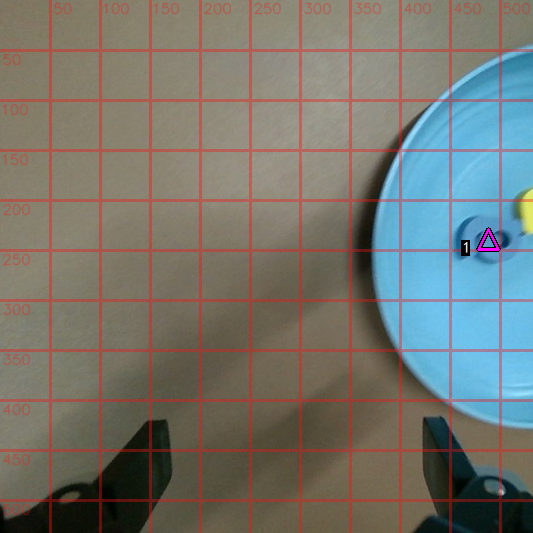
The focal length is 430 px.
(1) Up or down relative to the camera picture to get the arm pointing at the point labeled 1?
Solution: Up.
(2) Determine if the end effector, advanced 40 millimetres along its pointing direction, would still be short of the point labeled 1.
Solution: Yep.
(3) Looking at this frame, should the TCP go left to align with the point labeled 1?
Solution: Nope.
